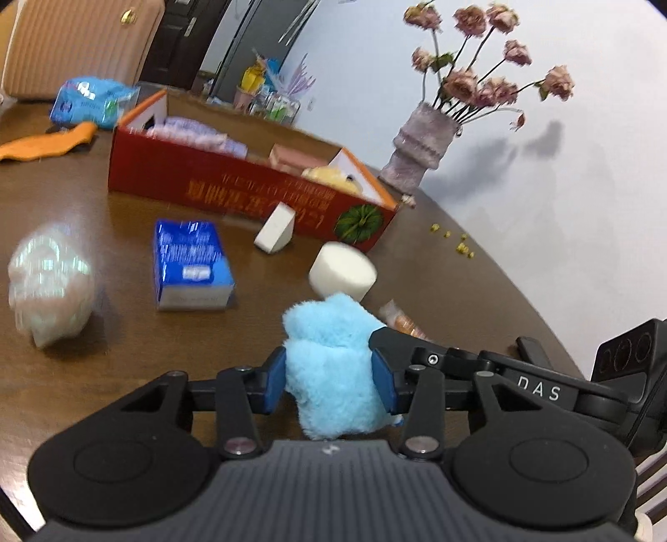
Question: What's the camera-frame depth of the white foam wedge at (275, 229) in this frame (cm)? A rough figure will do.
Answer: From the lens, the white foam wedge at (275, 229) is about 29 centimetres away.

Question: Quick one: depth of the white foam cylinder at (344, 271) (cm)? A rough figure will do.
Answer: Seen from the camera, the white foam cylinder at (344, 271) lies at a depth of 28 centimetres.

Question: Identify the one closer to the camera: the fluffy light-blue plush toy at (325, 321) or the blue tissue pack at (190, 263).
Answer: Between the fluffy light-blue plush toy at (325, 321) and the blue tissue pack at (190, 263), the one more in the foreground is the fluffy light-blue plush toy.

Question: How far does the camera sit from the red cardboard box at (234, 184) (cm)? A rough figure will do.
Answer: From where the picture was taken, the red cardboard box at (234, 184) is about 29 centimetres away.

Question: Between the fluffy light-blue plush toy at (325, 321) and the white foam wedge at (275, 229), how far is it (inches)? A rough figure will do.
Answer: The real-world distance between the white foam wedge at (275, 229) and the fluffy light-blue plush toy at (325, 321) is approximately 6 inches.

